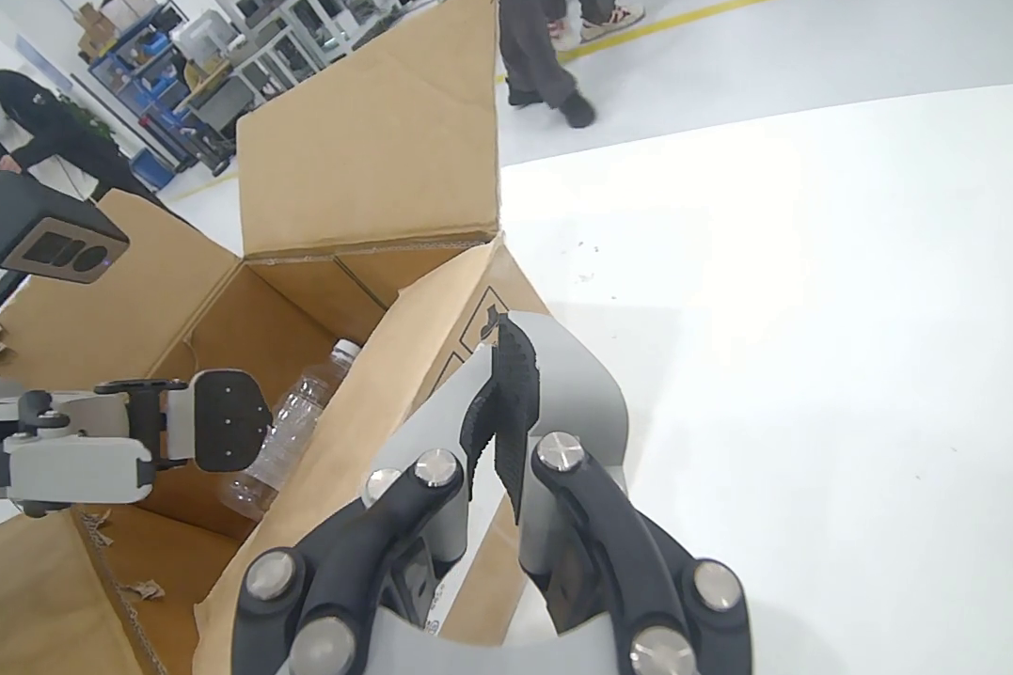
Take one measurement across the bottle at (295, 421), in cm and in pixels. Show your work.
Physical size ≈ 18.1 cm
Endpoints: (237, 511), (347, 341)
Apparent size = √((347 - 237)² + (511 - 341)²) = 202 px
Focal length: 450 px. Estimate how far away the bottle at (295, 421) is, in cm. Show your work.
Distance from the camera = focal length × physical size / apparent size = 450 × 18.1 / 202 = 40.3 cm
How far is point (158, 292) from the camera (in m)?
0.377
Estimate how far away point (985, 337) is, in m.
0.225
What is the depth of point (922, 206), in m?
0.282
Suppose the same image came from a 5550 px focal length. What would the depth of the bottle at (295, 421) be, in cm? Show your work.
Distance from the camera = focal length × physical size / apparent size = 5550 × 18.1 / 202 = 497.3 cm
